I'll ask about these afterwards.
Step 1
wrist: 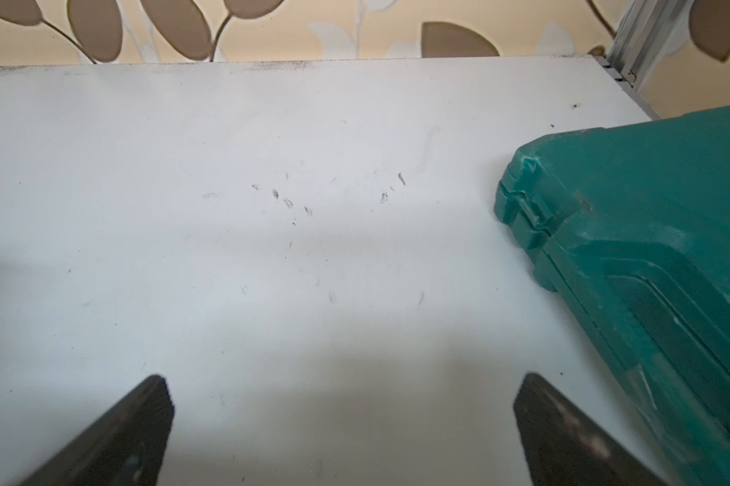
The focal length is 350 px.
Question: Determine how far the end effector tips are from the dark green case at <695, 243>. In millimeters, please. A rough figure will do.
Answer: 180 millimetres

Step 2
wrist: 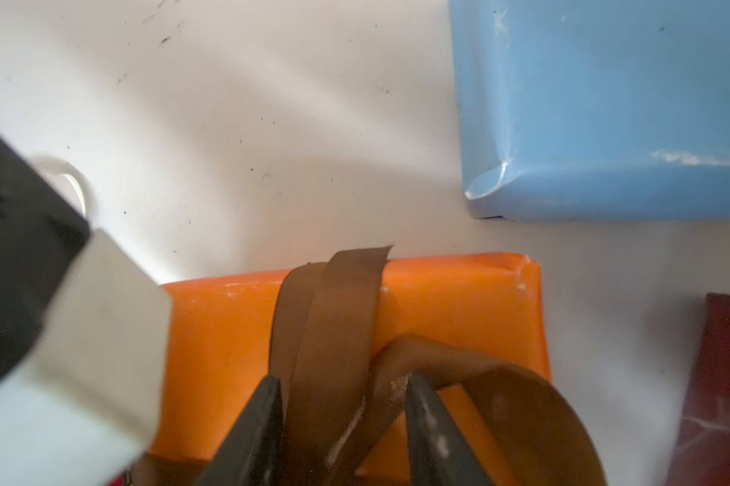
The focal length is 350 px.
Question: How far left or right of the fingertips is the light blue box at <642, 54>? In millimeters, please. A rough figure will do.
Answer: right by 98 millimetres

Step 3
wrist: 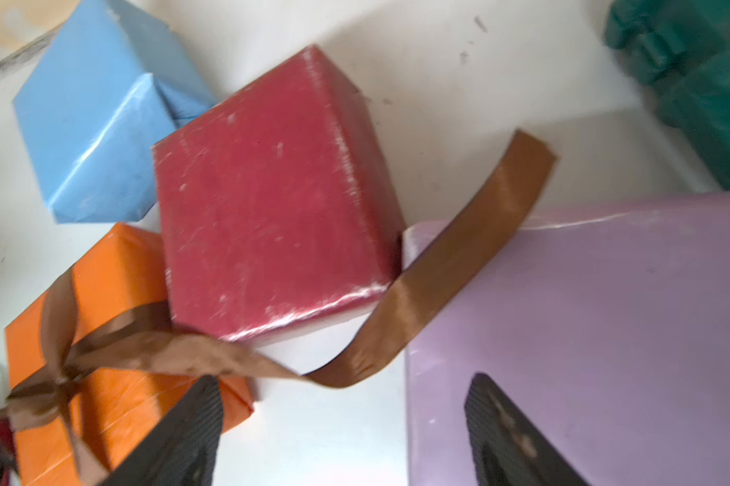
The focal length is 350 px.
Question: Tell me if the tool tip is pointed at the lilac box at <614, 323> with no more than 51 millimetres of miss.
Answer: nope

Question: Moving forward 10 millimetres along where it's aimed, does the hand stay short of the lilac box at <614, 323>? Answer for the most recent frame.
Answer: yep

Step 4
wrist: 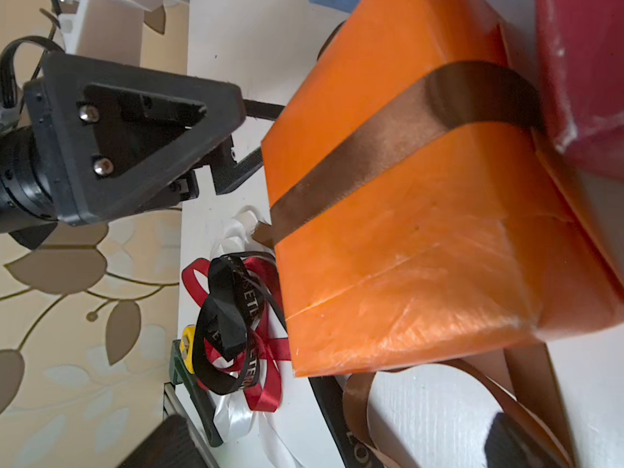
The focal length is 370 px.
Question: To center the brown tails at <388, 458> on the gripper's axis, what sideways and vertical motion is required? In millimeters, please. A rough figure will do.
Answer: right by 34 millimetres and down by 140 millimetres

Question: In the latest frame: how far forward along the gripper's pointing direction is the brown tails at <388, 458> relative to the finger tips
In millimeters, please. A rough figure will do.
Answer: 86 millimetres

